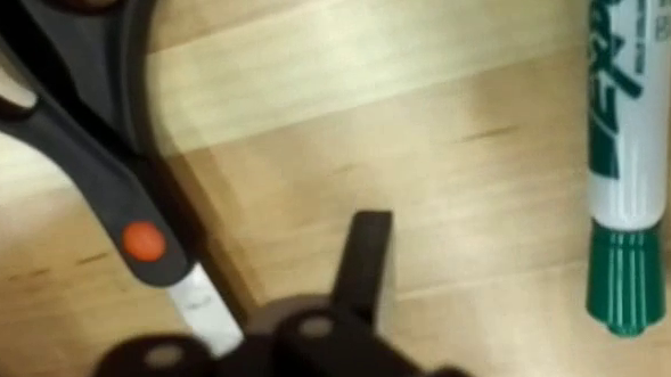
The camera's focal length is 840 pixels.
Operator: Tell me the distance from the viewpoint to the point at (17, 99).
Robot: 234 mm
Operator: Please determine how far apart the point at (188, 136) and the green cap at (628, 280) are.
Robot: 116 mm
Operator: Tell me the distance between the camera and the green cap at (628, 280).
Robot: 180 mm
Operator: distance camera the point at (188, 136)
Robot: 222 mm
Operator: Tell me which of the point at (46, 128) and the point at (136, 314) is more distant from the lens.
Robot: The point at (136, 314)
